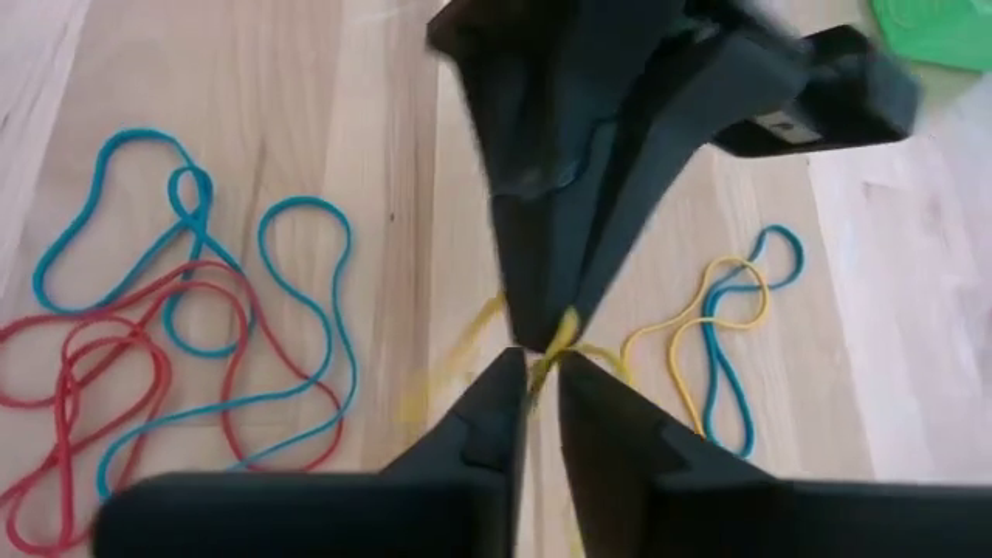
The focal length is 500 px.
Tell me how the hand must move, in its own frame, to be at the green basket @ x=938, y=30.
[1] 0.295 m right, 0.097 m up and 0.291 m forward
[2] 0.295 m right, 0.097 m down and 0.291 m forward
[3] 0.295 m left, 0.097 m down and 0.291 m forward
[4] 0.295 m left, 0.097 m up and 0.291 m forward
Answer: [1] 0.295 m right, 0.097 m up and 0.291 m forward
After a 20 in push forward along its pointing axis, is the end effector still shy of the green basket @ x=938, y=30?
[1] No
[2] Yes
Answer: [1] No
